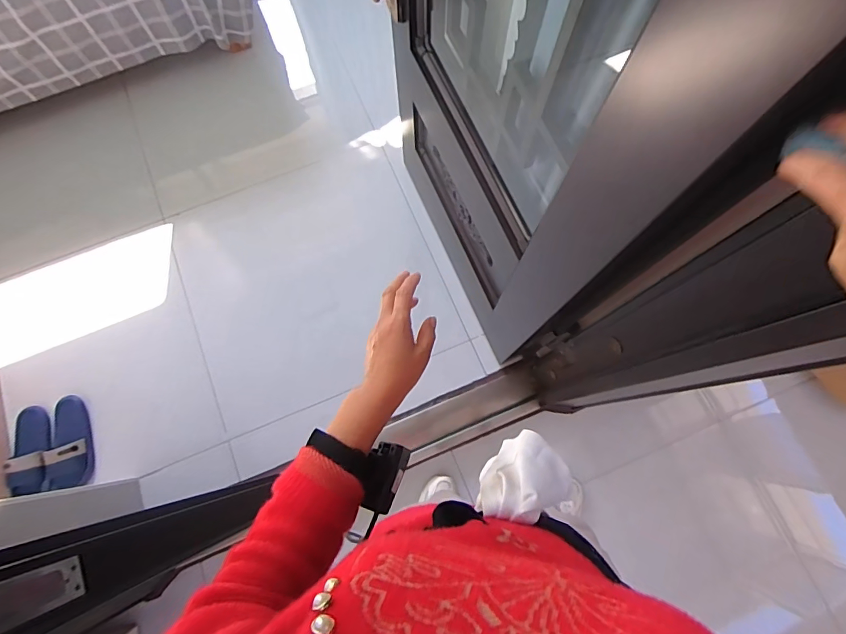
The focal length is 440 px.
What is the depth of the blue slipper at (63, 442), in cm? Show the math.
Edges: (75, 395), (67, 488)
True size across the view ≈ 27.5 cm
Size in pixels = sqrt((75 - 67)^2 + (488 - 395)^2) = 93 px
Depth = focal length * true size / size in pixels = 440 * 27.5 / 93 = 130.1 cm
